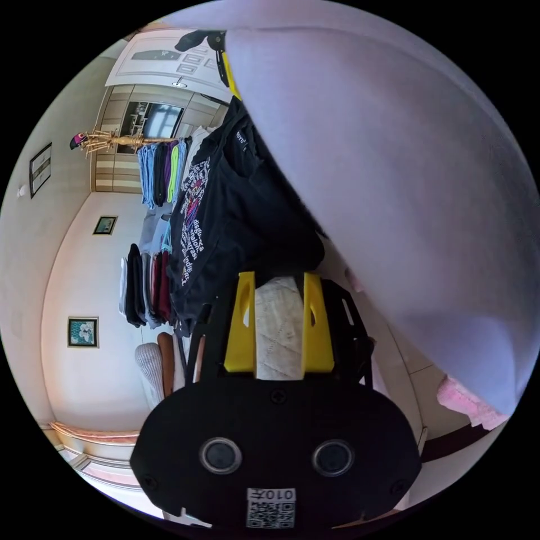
Q: Distance of the point at (149, 242) from the lens?
A: Approximately 8.7 feet.
Q: Tell me the distance between the camera and the point at (152, 225).
A: Approximately 9.3 feet.
Q: In three-dimensional space, how far apart are the point at (149, 242) and the point at (152, 225)?
A: Approximately 1.6 feet.
